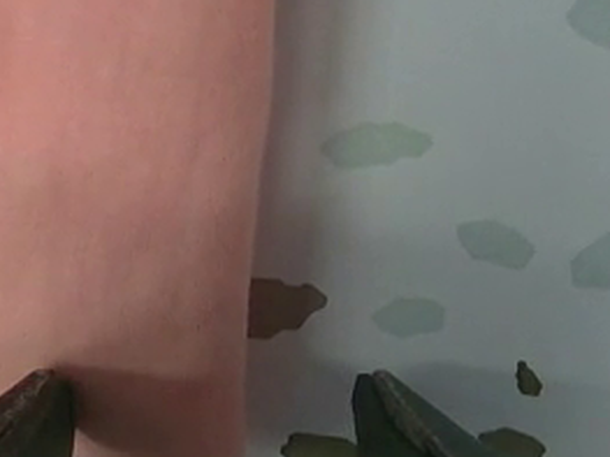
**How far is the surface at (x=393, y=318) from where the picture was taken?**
Depth: 15.3 cm.

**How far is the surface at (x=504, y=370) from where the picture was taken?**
Depth: 15.0 cm.

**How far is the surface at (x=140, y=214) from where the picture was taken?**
Depth: 14.2 cm.

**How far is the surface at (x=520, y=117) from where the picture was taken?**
Depth: 13.8 cm.

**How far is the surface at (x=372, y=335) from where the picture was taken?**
Depth: 15.5 cm.

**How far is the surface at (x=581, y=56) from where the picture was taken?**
Depth: 13.4 cm.

